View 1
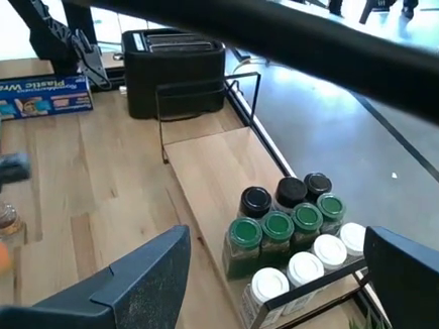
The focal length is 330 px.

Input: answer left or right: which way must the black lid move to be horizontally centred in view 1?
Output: left
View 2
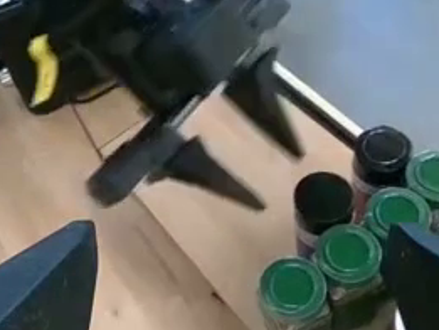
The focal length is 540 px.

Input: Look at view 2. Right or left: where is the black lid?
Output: right
